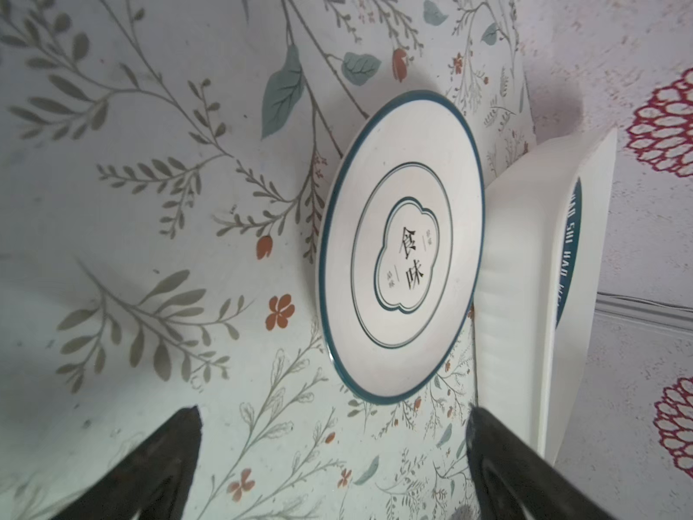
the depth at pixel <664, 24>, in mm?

Somewhere near 274 millimetres.

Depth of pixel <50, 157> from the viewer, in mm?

About 79 millimetres from the camera.

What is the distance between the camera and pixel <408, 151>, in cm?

Its depth is about 18.3 centimetres.

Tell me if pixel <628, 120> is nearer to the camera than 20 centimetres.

No

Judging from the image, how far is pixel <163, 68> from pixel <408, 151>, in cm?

Just about 13.3 centimetres.

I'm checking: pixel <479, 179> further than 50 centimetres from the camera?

No

